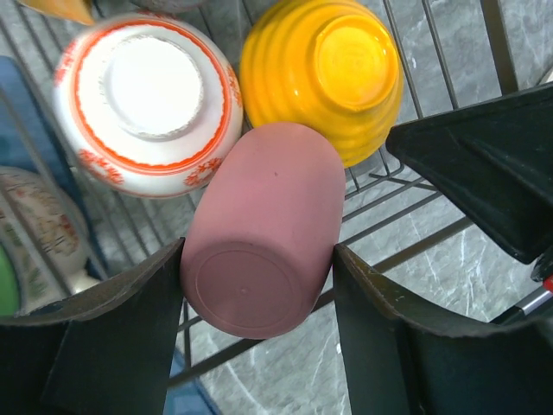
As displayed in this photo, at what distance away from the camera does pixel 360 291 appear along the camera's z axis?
0.097 meters

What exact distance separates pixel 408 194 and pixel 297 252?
22.4 cm

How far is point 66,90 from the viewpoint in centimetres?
17.2

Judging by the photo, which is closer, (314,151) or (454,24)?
(314,151)

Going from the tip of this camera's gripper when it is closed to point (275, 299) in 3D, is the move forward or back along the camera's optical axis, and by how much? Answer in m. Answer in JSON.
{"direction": "back", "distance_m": 0.024}

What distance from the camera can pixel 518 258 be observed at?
0.128m

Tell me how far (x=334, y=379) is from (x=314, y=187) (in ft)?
0.768

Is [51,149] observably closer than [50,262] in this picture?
No

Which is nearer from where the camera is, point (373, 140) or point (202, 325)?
point (373, 140)

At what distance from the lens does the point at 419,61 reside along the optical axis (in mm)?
299

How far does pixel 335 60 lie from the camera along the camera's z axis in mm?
201

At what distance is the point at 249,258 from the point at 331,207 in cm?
5.1

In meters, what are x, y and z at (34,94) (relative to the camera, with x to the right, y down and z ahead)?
(-0.156, -0.074, 0.217)

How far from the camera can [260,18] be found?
23.2 centimetres

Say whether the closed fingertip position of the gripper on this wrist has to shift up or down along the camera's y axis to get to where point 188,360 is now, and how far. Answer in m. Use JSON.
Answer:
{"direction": "down", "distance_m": 0.060}

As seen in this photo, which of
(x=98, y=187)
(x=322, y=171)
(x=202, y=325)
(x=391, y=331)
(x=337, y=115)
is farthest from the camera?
(x=202, y=325)

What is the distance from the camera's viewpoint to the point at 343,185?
17.6cm

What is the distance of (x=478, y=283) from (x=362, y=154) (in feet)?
0.706

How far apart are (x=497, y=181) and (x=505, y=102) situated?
3.0 centimetres

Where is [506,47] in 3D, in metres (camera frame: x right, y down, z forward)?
(0.127, -0.088, 0.183)

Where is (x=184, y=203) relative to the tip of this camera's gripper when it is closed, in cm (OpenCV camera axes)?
(-6.2, -2.2, 10.4)

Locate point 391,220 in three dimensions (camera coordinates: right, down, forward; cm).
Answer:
(10.5, 0.9, 30.4)

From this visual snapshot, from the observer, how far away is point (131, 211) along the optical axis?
0.244m

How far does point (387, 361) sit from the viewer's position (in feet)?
0.245

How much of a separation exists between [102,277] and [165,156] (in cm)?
10.5

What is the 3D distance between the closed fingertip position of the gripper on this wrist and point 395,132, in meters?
0.085

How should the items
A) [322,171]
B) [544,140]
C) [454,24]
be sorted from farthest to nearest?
[454,24], [322,171], [544,140]
